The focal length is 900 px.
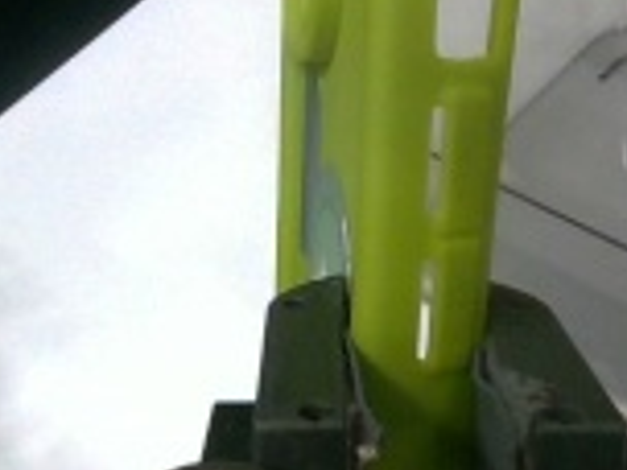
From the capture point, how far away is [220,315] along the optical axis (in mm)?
366

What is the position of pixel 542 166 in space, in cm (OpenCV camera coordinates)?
(9.2, -2.7, 36.3)

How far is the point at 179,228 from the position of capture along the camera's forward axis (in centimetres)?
40.8

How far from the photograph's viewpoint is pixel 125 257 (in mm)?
406

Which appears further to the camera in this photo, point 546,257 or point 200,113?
point 200,113

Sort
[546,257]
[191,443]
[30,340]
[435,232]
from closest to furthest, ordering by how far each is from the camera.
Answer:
[435,232], [546,257], [191,443], [30,340]

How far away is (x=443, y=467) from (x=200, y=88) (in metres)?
0.40

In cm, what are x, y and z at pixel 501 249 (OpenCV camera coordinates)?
(5.3, 0.4, 25.3)

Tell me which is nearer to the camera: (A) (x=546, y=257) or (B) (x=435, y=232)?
(B) (x=435, y=232)

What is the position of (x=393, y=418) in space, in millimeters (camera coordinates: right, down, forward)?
(8, 19, 90)

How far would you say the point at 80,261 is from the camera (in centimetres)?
41.4

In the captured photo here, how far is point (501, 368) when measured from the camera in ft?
0.28

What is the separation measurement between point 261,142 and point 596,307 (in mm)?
224

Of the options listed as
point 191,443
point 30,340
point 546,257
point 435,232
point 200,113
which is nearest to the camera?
point 435,232

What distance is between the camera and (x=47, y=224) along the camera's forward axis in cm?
43.9

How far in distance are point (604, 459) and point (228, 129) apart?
1.247 ft

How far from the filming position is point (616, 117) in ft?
1.21

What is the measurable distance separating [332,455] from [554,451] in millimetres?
19

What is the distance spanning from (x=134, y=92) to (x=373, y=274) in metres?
0.42

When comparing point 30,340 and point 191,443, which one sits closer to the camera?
point 191,443

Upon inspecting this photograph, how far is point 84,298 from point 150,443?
0.09 meters

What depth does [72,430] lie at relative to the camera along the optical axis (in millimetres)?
351

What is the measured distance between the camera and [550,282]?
0.24 meters
